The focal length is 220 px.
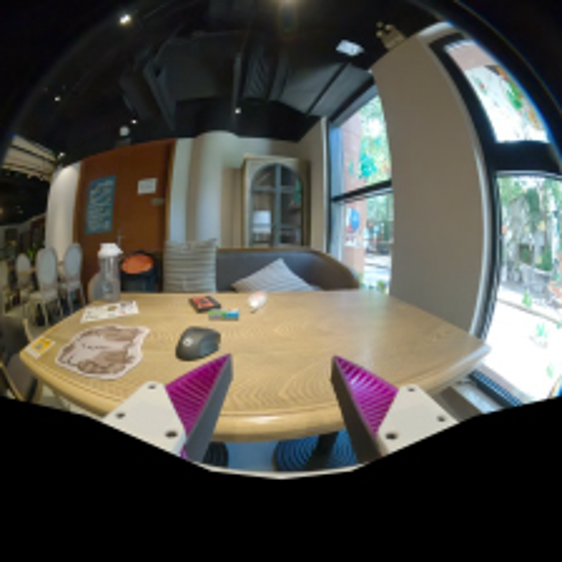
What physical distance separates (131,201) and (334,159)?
9.578 feet

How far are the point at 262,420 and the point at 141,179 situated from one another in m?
3.538

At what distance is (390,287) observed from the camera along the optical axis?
1322 millimetres

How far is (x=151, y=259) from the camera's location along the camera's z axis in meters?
1.524

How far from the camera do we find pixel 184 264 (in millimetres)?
1540

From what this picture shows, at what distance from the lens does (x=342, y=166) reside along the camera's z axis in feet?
7.256

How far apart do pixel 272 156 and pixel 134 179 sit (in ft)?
6.965

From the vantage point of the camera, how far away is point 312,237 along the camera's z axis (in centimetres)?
282.4

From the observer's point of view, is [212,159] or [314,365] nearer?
[314,365]

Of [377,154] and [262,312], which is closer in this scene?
[262,312]

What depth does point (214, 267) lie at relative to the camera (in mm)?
1635

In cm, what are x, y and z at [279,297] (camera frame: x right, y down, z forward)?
(-0.6, 6.3, 80.9)

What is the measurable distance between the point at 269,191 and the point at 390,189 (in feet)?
5.367

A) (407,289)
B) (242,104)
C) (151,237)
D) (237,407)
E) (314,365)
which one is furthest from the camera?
(151,237)

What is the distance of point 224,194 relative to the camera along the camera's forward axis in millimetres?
2825

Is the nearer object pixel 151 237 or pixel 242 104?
pixel 242 104

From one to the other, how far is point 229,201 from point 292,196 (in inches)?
34.41

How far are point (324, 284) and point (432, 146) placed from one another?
124.8 cm

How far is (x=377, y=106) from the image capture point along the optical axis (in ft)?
4.484

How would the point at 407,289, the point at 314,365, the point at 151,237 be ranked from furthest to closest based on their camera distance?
1. the point at 151,237
2. the point at 407,289
3. the point at 314,365

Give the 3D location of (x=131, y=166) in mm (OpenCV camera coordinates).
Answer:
(-2307, -1747, 2426)

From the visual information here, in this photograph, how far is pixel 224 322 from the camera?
56.7 cm

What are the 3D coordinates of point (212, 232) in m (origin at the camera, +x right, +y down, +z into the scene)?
(-0.936, -0.650, 2.818)
